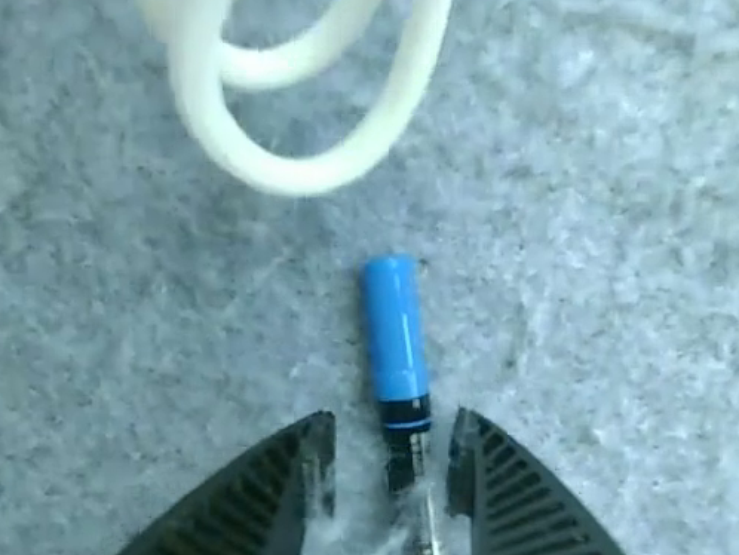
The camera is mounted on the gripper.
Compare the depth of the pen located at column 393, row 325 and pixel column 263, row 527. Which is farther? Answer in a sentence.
Out of the pen located at column 393, row 325 and pixel column 263, row 527, the one further from the camera is the pen located at column 393, row 325.

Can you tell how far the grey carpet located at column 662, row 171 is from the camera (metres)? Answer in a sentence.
The grey carpet located at column 662, row 171 appears at a camera distance of 0.121m.

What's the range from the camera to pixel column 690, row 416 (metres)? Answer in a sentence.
The camera sees pixel column 690, row 416 at a depth of 0.125m.

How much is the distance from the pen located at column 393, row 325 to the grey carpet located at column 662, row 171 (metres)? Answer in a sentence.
The distance separating the pen located at column 393, row 325 and the grey carpet located at column 662, row 171 is roughly 0.056m.

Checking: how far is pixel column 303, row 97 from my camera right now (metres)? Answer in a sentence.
The camera's distance to pixel column 303, row 97 comes out to 0.122m.

